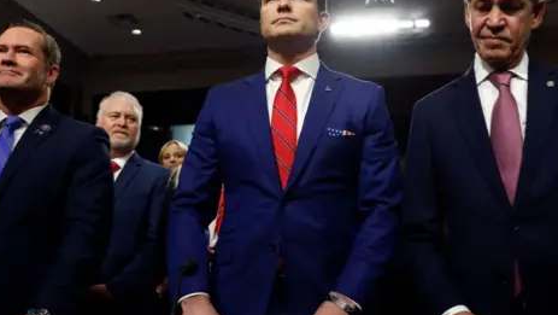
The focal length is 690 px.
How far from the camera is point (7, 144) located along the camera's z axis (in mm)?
1895

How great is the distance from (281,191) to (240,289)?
9.4 inches

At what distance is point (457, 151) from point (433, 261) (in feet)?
0.76

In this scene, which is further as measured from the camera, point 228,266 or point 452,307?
point 228,266

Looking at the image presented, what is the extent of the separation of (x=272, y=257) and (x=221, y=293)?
0.15 metres

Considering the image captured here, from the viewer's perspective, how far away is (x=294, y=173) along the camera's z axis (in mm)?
1571

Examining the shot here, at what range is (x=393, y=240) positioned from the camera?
59.6 inches

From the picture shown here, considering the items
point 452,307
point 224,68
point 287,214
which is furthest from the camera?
point 224,68

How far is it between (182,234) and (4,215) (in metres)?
0.52

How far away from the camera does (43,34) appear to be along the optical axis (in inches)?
80.8

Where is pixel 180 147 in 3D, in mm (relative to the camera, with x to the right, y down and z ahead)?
(-597, -58, 4140)

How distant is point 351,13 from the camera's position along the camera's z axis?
23.1 ft

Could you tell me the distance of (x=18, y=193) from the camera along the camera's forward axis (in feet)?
5.82

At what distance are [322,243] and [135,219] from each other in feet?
4.61

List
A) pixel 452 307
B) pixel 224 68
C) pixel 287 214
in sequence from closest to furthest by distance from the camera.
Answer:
pixel 452 307 → pixel 287 214 → pixel 224 68

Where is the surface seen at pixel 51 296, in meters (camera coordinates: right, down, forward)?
(-0.54, 0.33, 1.63)

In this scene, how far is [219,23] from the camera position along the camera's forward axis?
7175 millimetres

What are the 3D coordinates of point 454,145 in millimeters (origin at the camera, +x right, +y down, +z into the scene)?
(364, -25, 1416)

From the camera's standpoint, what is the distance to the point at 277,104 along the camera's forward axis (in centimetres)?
169

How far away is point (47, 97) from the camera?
2.03 m

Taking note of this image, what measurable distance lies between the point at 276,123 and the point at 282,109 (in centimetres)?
4
